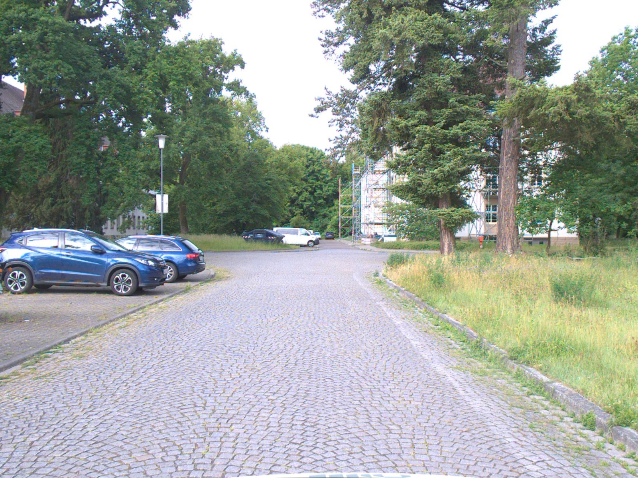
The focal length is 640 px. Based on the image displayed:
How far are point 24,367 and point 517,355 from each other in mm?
6034

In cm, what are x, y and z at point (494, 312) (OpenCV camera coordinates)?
(303, 120, 1108)

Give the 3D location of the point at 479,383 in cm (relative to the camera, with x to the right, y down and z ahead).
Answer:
(171, 147, 684)

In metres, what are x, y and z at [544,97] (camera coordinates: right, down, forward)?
(7.87, -4.72, 22.38)

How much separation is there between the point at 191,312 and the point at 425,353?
556 centimetres

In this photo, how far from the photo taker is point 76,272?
16.1 meters

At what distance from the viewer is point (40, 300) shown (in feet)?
49.9

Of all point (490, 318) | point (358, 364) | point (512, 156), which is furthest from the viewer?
point (512, 156)

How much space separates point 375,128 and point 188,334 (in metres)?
20.1

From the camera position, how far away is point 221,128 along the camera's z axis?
70.5 meters

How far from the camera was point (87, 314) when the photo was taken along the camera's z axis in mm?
12672

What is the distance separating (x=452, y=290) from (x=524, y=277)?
9.24ft

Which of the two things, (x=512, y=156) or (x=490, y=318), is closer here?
(x=490, y=318)

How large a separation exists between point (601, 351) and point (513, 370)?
104 centimetres

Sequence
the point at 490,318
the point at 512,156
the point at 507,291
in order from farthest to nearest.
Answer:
the point at 512,156 → the point at 507,291 → the point at 490,318

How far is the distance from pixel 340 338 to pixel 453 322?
8.75 feet

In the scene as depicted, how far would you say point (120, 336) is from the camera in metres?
9.92

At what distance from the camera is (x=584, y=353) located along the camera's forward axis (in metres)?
7.19

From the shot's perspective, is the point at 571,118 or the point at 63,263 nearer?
the point at 63,263

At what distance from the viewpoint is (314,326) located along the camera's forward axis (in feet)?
34.8

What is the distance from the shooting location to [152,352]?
322 inches

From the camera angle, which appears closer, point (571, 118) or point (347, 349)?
point (347, 349)

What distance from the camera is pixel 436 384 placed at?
22.0 feet
